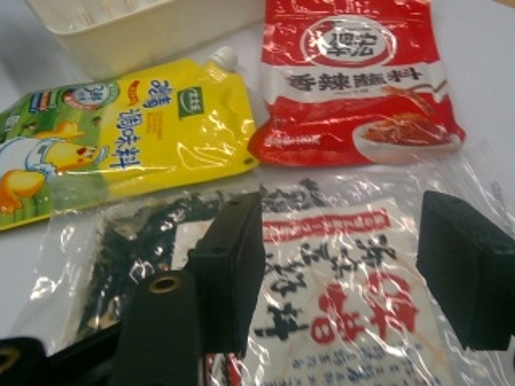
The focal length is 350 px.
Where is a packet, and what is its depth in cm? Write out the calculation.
Pixel: (358, 102)
Opposite edges: (264, 82), (446, 82)
Span in pixels = 446 - 264 = 182 px
Physical span ≈ 14.9 cm
Distance = focal length * physical span / span in pixels = 350 * 14.9 / 182 = 28.7 cm
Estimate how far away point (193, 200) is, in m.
0.209
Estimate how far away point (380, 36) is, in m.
0.323
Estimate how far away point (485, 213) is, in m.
0.218
